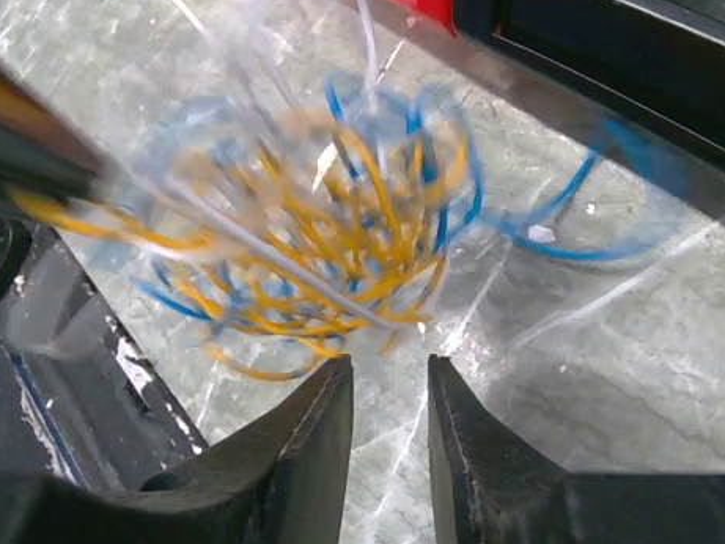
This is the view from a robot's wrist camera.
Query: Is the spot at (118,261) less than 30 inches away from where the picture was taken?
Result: Yes.
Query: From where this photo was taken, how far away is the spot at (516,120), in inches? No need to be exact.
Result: 7 inches.
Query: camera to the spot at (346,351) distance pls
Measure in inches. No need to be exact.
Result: 8 inches.
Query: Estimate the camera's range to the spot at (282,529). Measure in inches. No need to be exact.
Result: 3 inches.
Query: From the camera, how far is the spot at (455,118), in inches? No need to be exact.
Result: 8 inches.
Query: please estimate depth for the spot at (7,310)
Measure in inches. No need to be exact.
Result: 14 inches.
